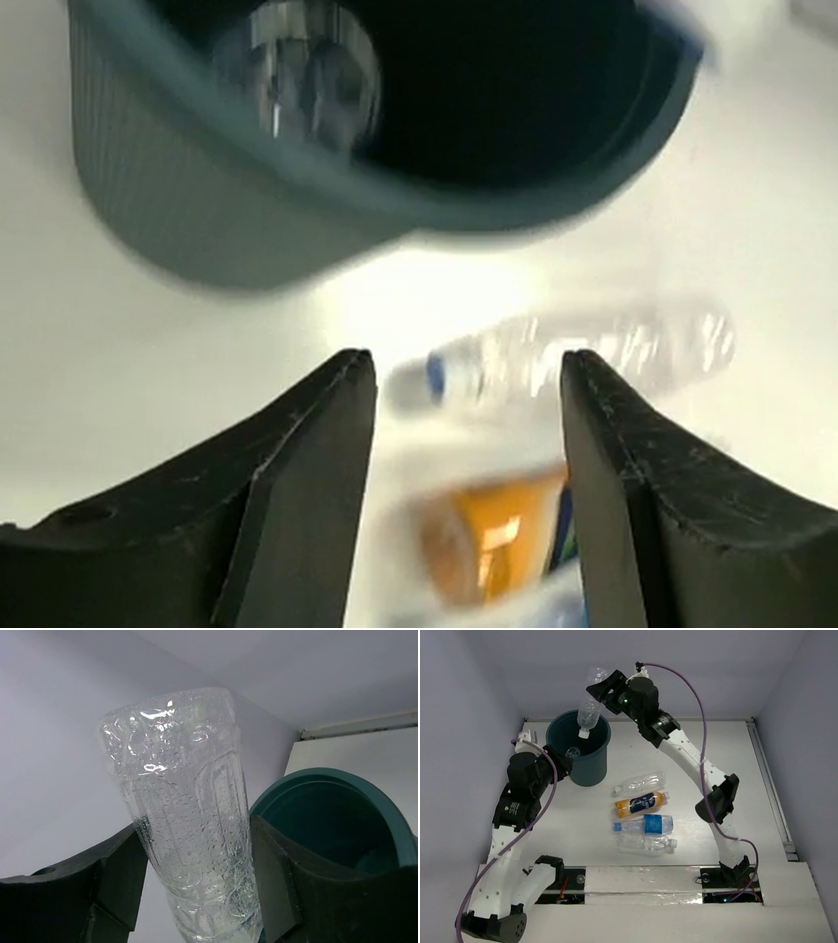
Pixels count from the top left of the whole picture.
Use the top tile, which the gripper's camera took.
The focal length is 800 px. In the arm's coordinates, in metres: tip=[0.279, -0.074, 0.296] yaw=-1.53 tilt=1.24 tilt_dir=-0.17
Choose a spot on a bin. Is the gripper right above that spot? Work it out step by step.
Bin: pixel (185, 208)
Going straight down, the gripper lands at: (176, 460)
Error right in the image ≈ -0.029 m
Error up in the image ≈ 0.082 m
Image right, in the arm's axes = (cos(yaw), sin(yaw)) = (cos(-1.53), sin(-1.53)) = (0.041, -0.999)
Image up, in the arm's axes = (-sin(yaw), cos(yaw)) = (0.999, 0.041)
Move = error right * image right + error up * image up = -0.029 * (0.041, -0.999) + 0.082 * (0.999, 0.041) = (0.081, 0.032) m
New position = tip + move = (0.279, -0.074) + (0.081, 0.032) = (0.360, -0.042) m
Length of the move = sqrt(0.081^2 + 0.032^2) = 0.087 m
Lined up (within 0.02 m)? 0.087 >= 0.02, so no
